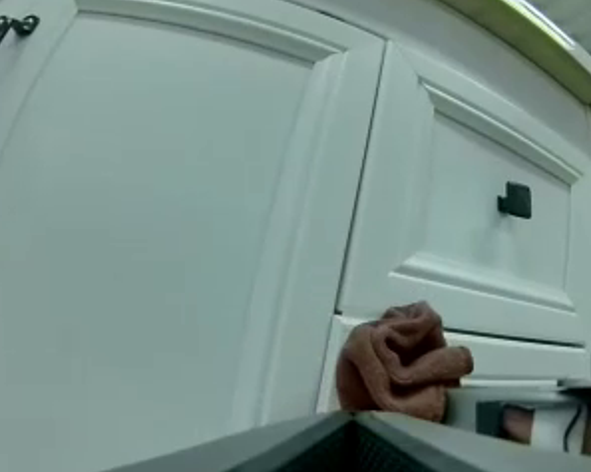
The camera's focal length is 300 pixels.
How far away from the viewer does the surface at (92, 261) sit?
16.8 centimeters
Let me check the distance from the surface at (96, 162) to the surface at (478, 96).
30.6 centimeters
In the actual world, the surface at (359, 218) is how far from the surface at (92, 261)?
17.0 centimeters
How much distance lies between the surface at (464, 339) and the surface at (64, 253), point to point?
27.9 centimeters
